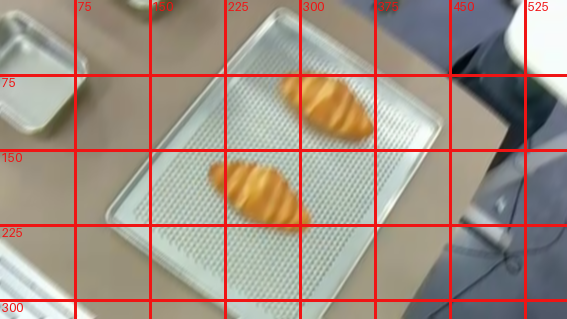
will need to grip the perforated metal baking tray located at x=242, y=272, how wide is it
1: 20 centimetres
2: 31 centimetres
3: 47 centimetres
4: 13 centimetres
2: 31 centimetres
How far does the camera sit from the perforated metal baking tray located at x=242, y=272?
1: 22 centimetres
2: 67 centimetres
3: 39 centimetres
2: 67 centimetres
